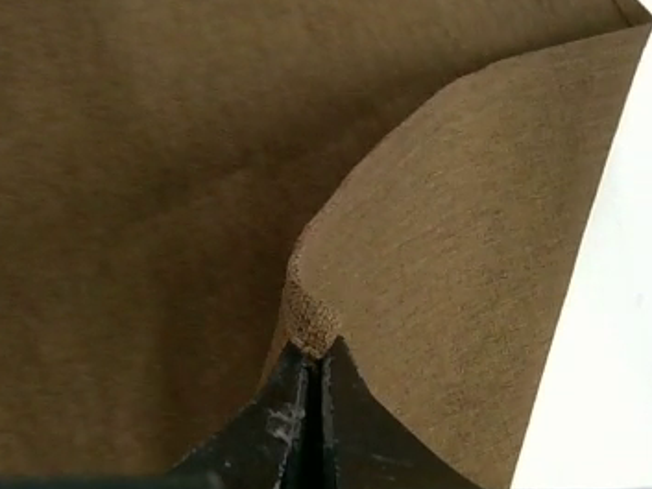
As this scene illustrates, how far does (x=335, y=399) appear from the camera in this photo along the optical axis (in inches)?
4.17

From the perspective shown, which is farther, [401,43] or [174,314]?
[401,43]

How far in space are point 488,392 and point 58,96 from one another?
206 millimetres

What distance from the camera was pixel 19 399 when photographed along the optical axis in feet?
0.654

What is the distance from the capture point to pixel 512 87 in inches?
12.18

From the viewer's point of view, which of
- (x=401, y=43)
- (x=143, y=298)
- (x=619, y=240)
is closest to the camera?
(x=143, y=298)

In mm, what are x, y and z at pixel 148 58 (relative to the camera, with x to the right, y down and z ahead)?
(-54, -57, 221)

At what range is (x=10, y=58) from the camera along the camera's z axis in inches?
7.78

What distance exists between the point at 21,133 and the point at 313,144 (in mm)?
98

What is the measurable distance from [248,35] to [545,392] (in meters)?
0.210

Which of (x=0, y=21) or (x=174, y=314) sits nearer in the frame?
(x=0, y=21)

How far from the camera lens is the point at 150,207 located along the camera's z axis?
0.222 m

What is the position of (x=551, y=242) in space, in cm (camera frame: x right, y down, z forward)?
(10.3, -0.1, 33.2)

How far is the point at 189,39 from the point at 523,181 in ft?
0.526

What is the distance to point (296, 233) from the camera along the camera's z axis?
0.253 m

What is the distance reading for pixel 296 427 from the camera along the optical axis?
0.323 ft

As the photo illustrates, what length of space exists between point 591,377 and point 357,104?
7.49 inches

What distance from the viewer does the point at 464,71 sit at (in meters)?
0.304

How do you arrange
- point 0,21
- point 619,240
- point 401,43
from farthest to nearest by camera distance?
point 619,240, point 401,43, point 0,21

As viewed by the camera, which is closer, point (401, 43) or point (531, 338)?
point (401, 43)

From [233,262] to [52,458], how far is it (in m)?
0.080

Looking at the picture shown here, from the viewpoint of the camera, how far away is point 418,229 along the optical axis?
275 millimetres

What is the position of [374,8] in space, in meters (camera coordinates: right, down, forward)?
(0.018, -0.089, 0.274)
